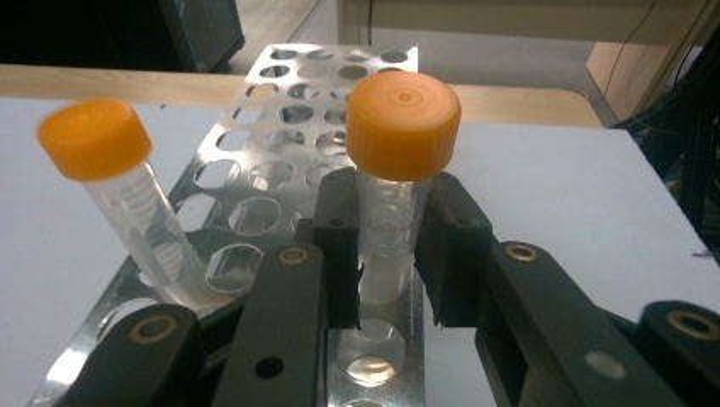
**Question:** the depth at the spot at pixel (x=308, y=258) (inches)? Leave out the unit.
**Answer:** 2.8

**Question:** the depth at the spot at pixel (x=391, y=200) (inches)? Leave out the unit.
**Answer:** 2.7

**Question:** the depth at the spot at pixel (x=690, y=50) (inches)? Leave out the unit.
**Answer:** 45.4

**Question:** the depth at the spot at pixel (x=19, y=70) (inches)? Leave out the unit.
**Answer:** 17.0

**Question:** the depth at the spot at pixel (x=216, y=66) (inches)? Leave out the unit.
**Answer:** 65.0

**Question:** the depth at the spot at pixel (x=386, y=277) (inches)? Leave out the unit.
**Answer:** 3.6

